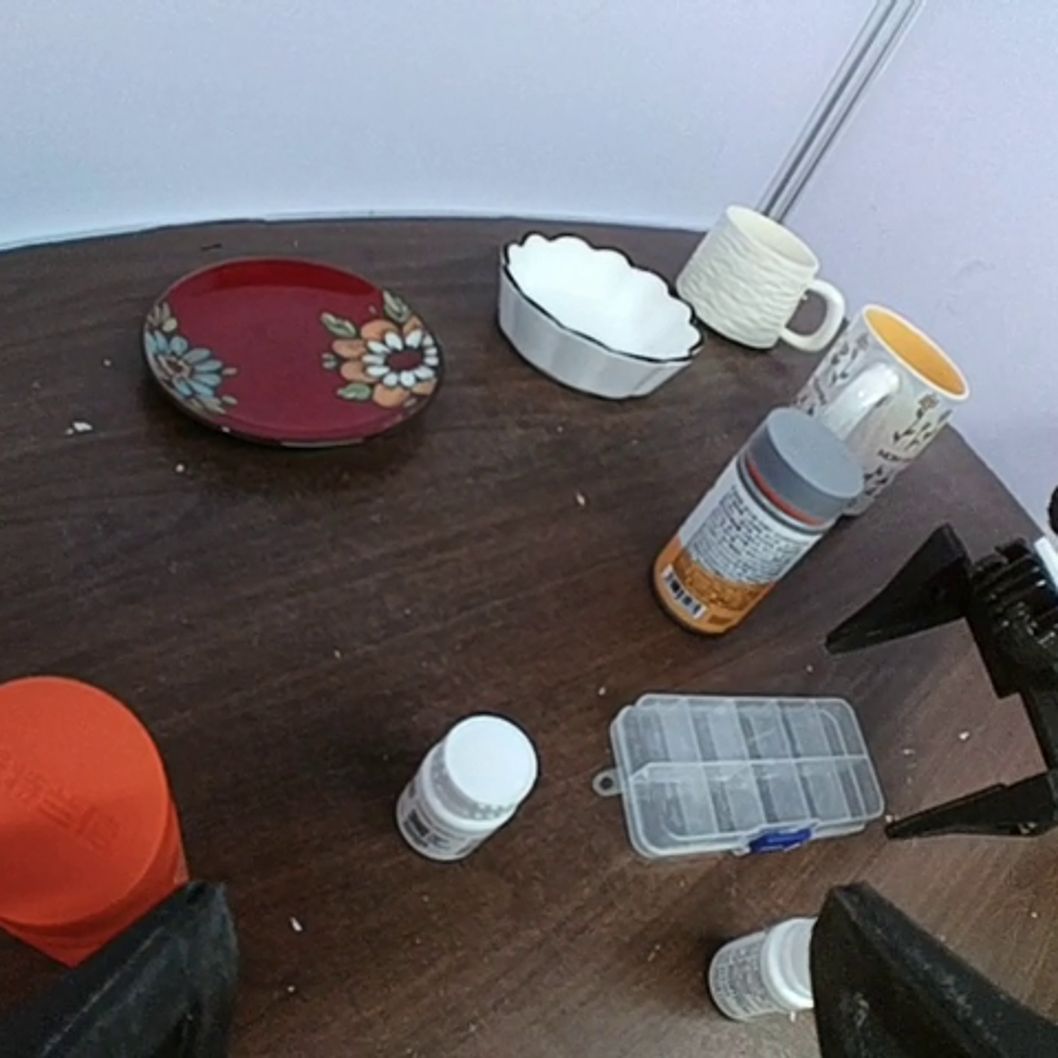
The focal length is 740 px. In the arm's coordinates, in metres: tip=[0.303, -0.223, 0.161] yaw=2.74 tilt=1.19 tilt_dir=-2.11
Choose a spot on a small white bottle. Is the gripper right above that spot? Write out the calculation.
Small white bottle: pixel (477, 776)
Spot straight below the gripper: (364, 1025)
Error right in the picture: about 0.017 m
Error up in the picture: about 0.068 m
Picture right, in the arm's axes = (cos(yaw), sin(yaw)) = (cos(2.74), sin(2.74)) = (-0.920, 0.391)
Picture up, in the arm's axes = (-sin(yaw), cos(yaw)) = (-0.391, -0.920)
Move = error right * picture right + error up * picture up = 0.017 * (-0.920, 0.391) + 0.068 * (-0.391, -0.920) = (-0.042, -0.056) m
New position = tip + move = (0.303, -0.223) + (-0.042, -0.056) = (0.261, -0.279) m
Length of the move = sqrt((-0.042)^2 + (-0.056)^2) = 0.070 m
Lined up (within 0.02 m)? 0.070 >= 0.02, so no
